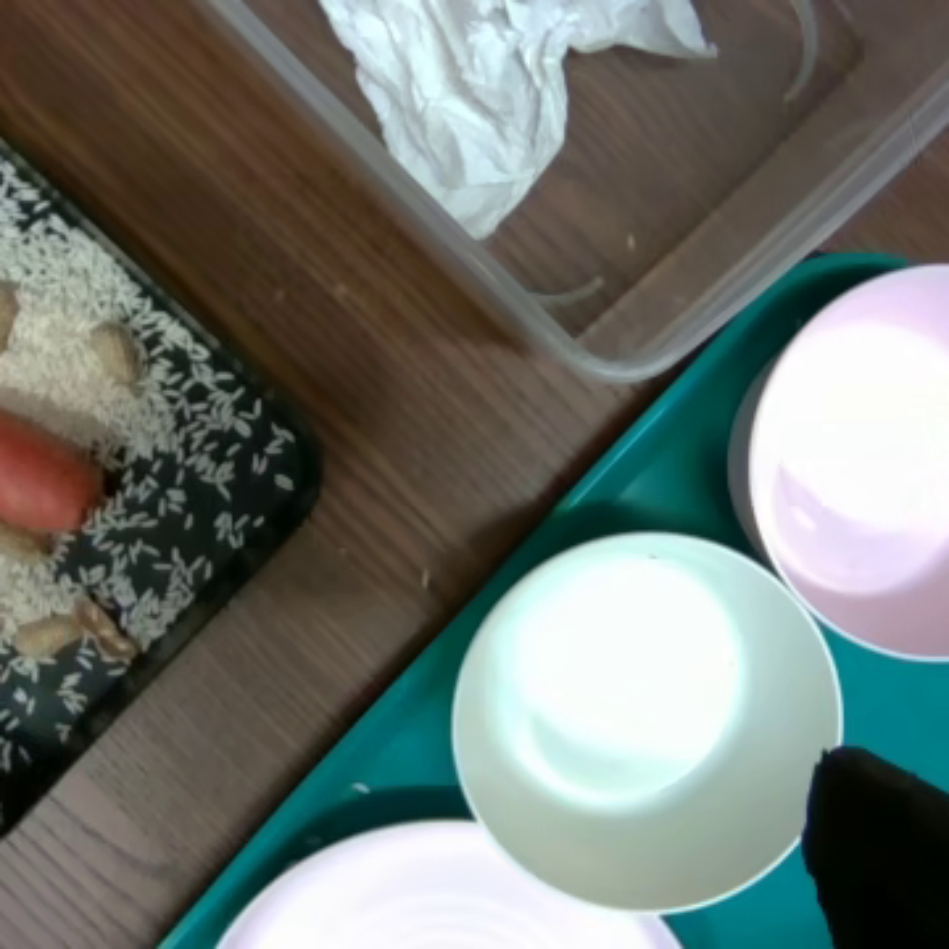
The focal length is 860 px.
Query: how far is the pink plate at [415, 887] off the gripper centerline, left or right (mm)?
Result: I'd say 5 mm right.
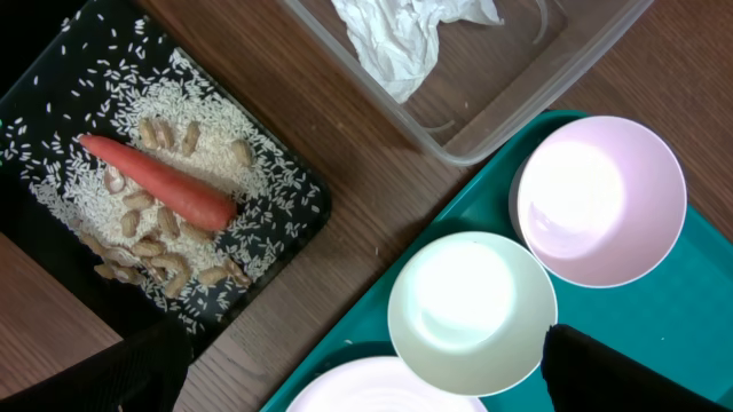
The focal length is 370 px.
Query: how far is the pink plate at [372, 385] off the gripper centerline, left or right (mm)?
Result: I'd say 5 mm right.
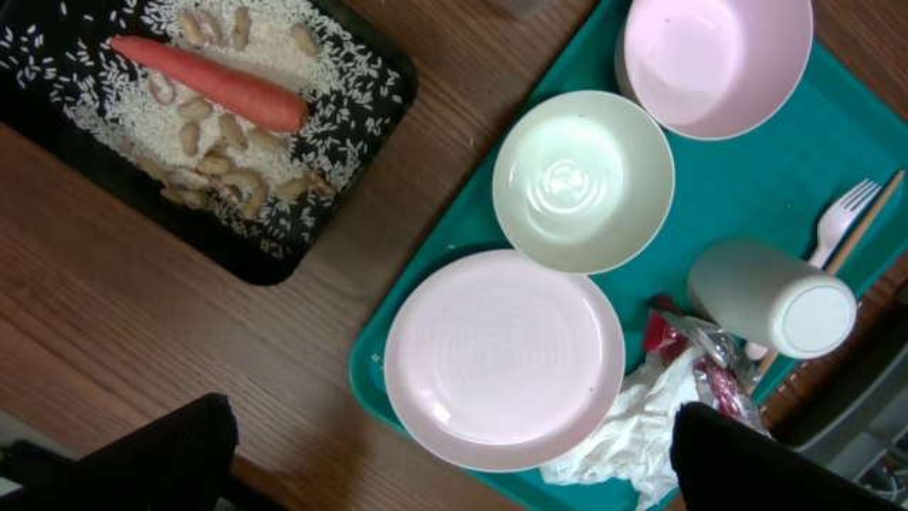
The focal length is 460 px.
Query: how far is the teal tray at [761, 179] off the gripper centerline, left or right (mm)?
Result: I'd say 235 mm right.
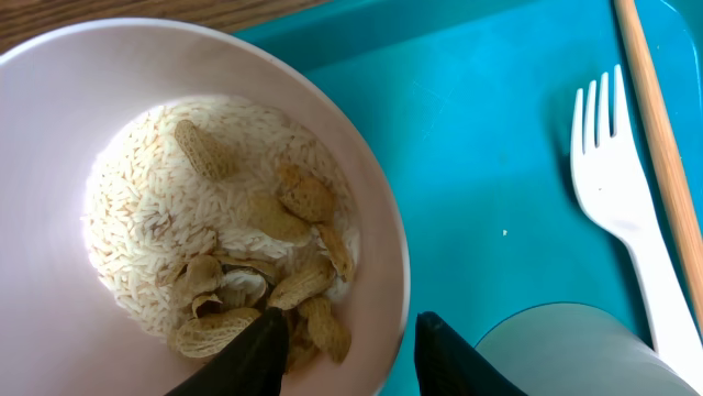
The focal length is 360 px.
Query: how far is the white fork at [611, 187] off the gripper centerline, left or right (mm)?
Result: I'd say 90 mm right.
